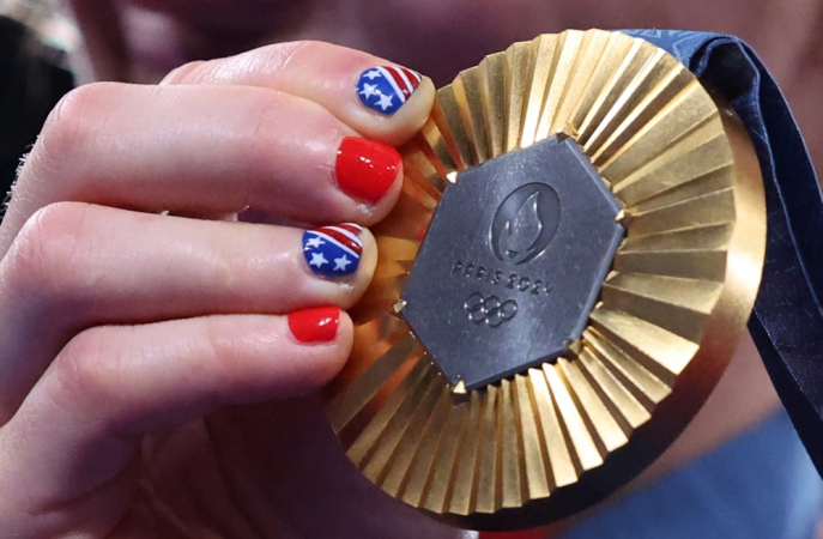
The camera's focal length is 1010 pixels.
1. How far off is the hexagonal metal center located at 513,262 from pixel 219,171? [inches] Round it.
Just about 2 inches.
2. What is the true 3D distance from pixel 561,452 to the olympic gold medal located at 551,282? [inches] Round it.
I'd say 1 inch.
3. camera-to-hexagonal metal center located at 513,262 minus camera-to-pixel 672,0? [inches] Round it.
Looks like -2 inches.
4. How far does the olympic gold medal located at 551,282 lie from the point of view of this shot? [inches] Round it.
It's roughly 6 inches from the lens.
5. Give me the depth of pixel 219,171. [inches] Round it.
7 inches, roughly.
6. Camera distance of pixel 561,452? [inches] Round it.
Estimated at 6 inches.
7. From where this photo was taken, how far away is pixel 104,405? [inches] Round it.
7 inches or so.
